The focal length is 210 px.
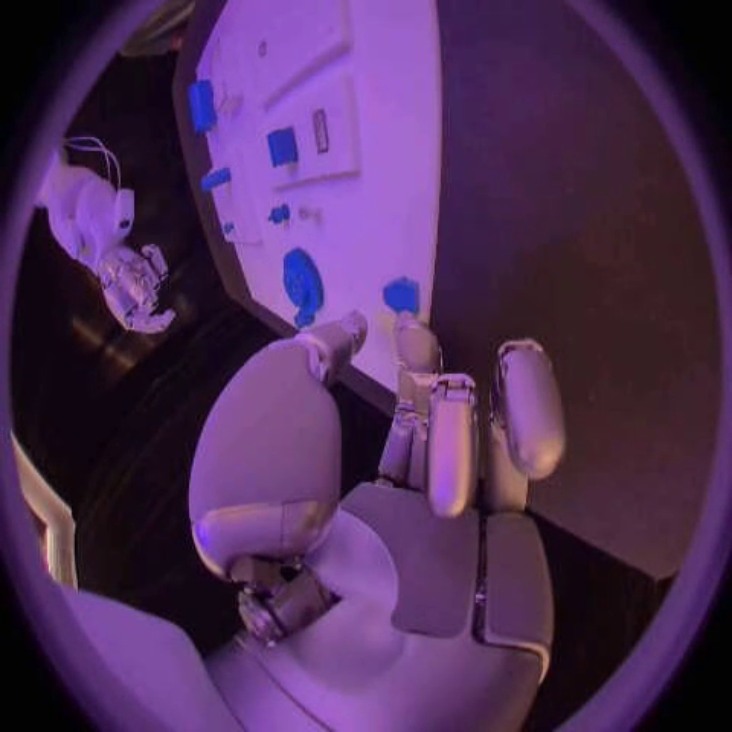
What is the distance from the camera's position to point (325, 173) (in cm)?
12.0

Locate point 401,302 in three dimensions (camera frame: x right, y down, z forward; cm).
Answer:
(2.4, -3.8, 15.0)

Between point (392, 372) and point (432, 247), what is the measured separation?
109 mm

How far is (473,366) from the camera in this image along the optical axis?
0.479ft

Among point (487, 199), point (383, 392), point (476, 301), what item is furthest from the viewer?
point (383, 392)

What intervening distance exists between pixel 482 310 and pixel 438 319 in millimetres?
34

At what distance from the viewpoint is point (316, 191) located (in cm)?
14.3

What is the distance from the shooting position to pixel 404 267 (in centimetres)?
13.8

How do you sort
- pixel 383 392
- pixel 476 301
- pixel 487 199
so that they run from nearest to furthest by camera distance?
pixel 487 199
pixel 476 301
pixel 383 392

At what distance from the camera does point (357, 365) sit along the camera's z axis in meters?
0.238

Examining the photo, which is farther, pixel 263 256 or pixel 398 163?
pixel 263 256

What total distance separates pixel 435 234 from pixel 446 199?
0.75 inches

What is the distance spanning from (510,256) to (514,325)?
36 mm

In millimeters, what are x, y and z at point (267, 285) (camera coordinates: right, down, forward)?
(-159, -100, 291)

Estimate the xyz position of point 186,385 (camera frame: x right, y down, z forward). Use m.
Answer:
(-0.867, 0.073, 0.750)

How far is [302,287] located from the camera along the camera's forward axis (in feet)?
0.650

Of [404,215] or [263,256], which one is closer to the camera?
[404,215]

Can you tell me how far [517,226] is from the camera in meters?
0.083

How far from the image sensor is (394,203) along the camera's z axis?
0.116 m

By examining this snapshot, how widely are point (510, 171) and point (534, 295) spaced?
5.7 centimetres

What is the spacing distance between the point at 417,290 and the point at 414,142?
78 millimetres

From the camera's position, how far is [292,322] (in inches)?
11.81

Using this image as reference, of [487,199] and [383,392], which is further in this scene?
[383,392]
